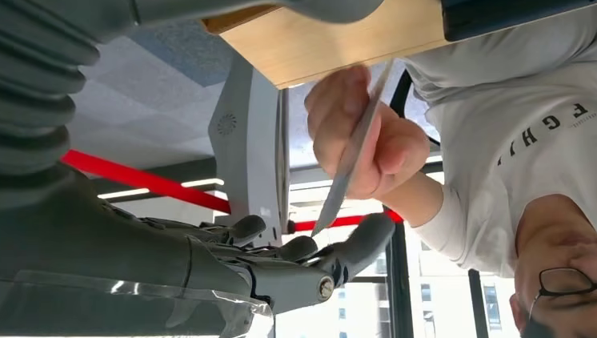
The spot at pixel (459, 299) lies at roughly 3.12 metres from the camera.
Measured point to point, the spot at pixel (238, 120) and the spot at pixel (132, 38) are 0.81 metres apart.
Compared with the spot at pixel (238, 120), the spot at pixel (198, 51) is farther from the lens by 0.44 metres.
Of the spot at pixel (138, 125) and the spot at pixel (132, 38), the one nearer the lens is the spot at pixel (132, 38).
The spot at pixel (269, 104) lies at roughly 1.45 metres from the camera.
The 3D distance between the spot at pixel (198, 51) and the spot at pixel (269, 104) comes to 0.58 metres.
